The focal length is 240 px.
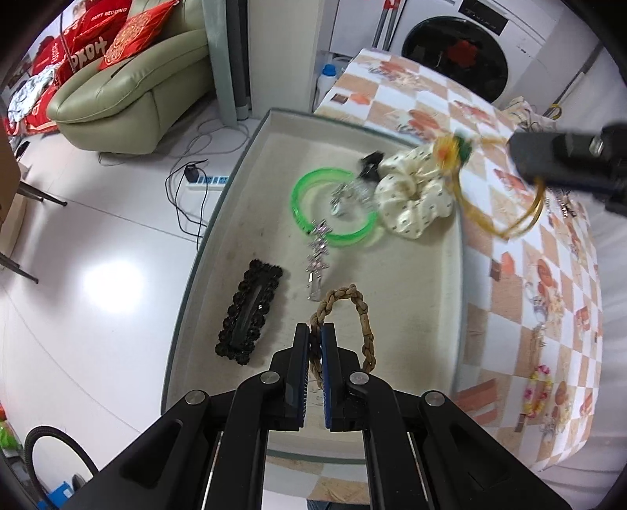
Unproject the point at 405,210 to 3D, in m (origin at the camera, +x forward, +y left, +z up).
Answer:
(0.206, -0.081, 0.052)

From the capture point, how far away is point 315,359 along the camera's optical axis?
0.118 metres

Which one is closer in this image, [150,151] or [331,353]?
[331,353]

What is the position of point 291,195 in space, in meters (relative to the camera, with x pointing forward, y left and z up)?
(0.200, 0.021, 0.062)

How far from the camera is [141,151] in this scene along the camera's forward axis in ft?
2.257

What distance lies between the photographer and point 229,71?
635 mm

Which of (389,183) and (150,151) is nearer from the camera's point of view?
(389,183)

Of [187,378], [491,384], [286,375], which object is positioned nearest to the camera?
[286,375]

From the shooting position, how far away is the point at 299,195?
20.6cm

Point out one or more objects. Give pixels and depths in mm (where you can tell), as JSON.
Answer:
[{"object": "braided bracelet", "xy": [353, 314]}, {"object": "green bangle", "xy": [333, 212]}, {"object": "cream scrunchie", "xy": [415, 204], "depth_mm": 201}, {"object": "tray", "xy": [405, 294], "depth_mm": 199}]

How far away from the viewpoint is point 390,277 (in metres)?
0.201

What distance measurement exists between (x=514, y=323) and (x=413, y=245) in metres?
0.169

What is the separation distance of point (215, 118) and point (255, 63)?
37.4 cm

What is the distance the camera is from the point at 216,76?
66.1cm

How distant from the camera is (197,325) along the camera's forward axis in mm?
167

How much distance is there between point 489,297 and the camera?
21.5 centimetres

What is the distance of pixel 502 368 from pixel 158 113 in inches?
41.44

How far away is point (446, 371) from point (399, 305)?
0.072 m
